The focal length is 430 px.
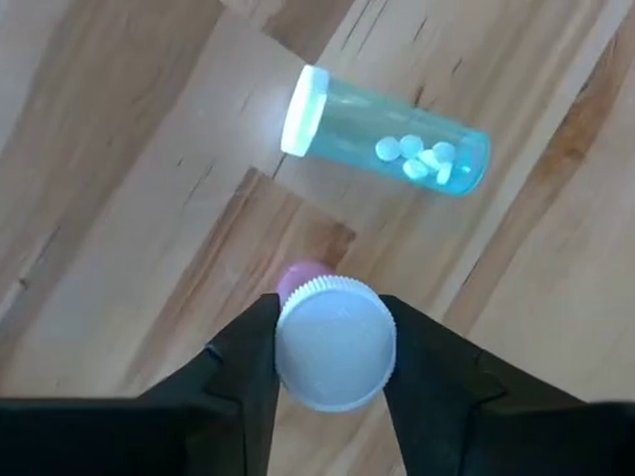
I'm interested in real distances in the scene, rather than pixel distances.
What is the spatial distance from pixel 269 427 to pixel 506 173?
13.3 centimetres

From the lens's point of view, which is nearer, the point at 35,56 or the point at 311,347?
the point at 311,347

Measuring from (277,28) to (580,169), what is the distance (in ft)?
0.422

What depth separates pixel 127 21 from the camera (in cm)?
13.8

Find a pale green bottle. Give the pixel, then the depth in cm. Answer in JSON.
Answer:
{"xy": [388, 130], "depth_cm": 14.2}

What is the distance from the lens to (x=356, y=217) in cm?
15.7

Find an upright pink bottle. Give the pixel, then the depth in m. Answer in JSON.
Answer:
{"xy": [332, 345], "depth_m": 0.087}

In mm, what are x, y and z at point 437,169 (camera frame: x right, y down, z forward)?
(39, -22, 144)

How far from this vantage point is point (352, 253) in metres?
0.157

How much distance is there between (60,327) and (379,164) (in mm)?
120

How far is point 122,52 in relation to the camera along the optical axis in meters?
0.138

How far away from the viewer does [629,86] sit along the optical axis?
6.89 inches

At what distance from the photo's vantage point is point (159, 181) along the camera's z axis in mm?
143

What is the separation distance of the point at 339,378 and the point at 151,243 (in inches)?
3.41

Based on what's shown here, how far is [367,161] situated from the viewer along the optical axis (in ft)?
0.477

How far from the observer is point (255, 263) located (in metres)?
0.151

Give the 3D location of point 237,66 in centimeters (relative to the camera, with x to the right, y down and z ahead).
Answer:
(-2.7, -5.9, 14.5)

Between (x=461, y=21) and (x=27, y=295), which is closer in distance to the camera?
(x=27, y=295)

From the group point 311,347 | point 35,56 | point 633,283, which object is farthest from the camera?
point 633,283
